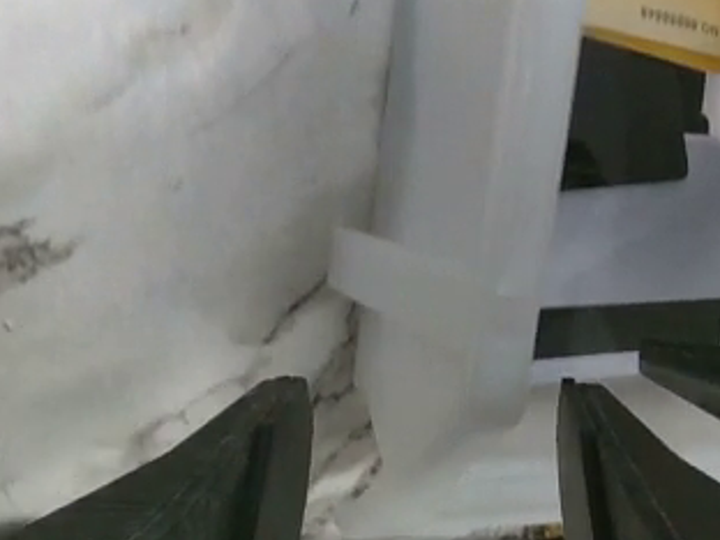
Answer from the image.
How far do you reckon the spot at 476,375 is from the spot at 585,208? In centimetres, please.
About 8.0 cm.
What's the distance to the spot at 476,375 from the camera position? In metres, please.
About 0.151 m.
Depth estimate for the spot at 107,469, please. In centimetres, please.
About 20.3 cm.
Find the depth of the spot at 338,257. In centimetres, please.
About 21.0 cm.
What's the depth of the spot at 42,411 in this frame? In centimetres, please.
About 19.7 cm.
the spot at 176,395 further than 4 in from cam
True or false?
True.
